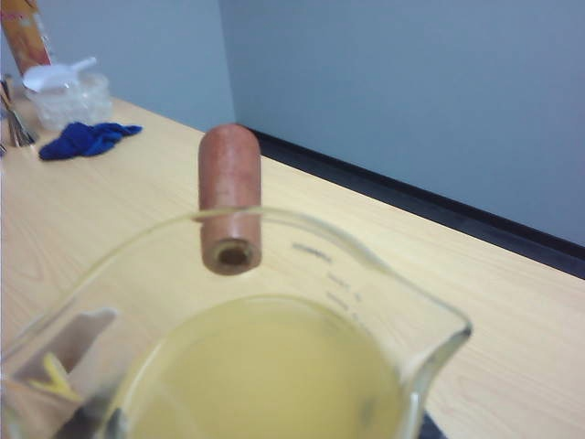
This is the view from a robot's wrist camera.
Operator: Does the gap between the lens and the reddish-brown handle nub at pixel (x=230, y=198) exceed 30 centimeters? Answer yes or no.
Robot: No.
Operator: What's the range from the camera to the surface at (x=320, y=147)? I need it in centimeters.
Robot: Depth: 232.7 centimeters.
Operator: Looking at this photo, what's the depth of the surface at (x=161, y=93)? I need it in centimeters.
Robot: Somewhere near 233.9 centimeters.
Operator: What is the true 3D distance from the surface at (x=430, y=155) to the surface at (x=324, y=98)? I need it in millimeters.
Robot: Around 629 millimeters, point to point.
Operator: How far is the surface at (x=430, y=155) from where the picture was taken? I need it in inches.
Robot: Roughly 72.0 inches from the viewpoint.
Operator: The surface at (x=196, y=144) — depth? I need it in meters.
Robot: The camera is 0.784 meters from the surface at (x=196, y=144).
